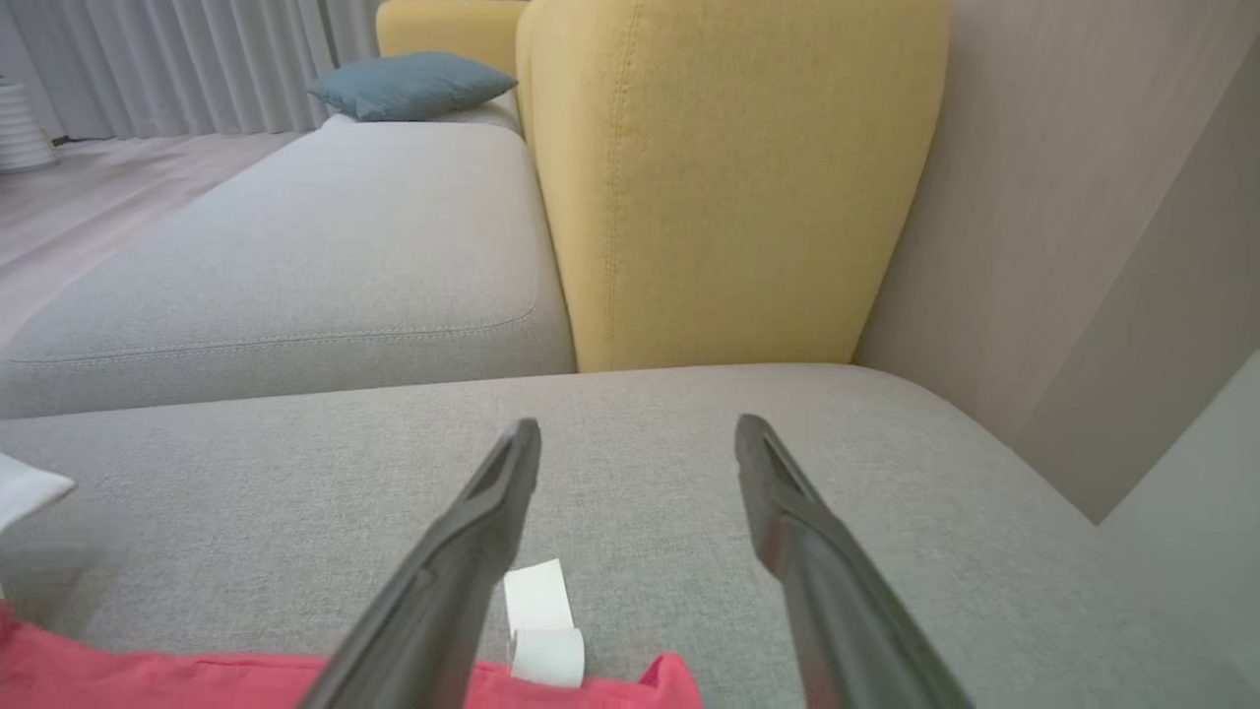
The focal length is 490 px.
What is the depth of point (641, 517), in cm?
24.5
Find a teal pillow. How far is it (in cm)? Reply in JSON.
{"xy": [409, 84], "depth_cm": 128.6}
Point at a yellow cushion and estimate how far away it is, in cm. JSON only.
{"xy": [729, 178], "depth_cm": 38.1}
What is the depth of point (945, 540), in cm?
25.1
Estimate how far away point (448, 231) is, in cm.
61.9
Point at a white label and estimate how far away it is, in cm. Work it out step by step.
Position in the image: (538, 610)
Opposite edges: (509, 628), (573, 621)
Span in pixels = sqrt((573 - 509)^2 + (628 - 621)^2) = 64 px
Real span: about 2.5 cm
Depth = focal length * real span / span in pixels = 490 * 2.5 / 64 = 19.1 cm
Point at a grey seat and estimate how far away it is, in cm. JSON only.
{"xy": [295, 247], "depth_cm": 53.4}
